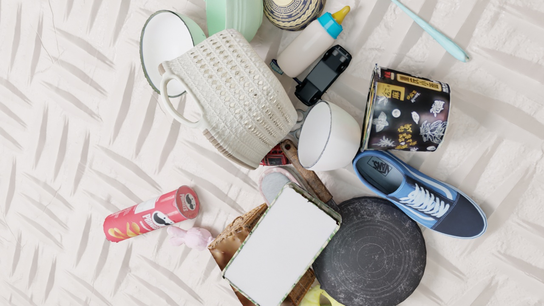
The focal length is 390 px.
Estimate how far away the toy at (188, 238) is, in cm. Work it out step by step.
Opposite edges: (166, 230), (213, 239)
Physical span across the view ≈ 10.3 cm
Span in pixels = √((213 - 166)² + (239 - 230)²) = 48 px
Depth = focal length × physical span / span in pixels = 390 × 10.3 / 48 = 83.7 cm
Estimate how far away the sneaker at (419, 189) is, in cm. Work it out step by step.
Opposite edges: (353, 160), (485, 231)
Physical span across the view ≈ 24.2 cm
Span in pixels = √((485 - 353)² + (231 - 160)²) = 150 px
Depth = focal length × physical span / span in pixels = 390 × 24.2 / 150 = 62.9 cm
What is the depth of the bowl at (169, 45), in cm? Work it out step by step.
Opposite edges: (183, 14), (153, 90)
Physical span across the view ≈ 15.0 cm
Span in pixels = √((183 - 153)² + (90 - 14)²) = 82 px
Depth = focal length × physical span / span in pixels = 390 × 15.0 / 82 = 71.3 cm
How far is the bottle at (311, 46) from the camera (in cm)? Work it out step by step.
Opposite edges: (349, 6), (283, 72)
Physical span across the view ≈ 15.6 cm
Span in pixels = √((349 - 283)² + (72 - 6)²) = 93 px
Depth = focal length × physical span / span in pixels = 390 × 15.6 / 93 = 65.4 cm
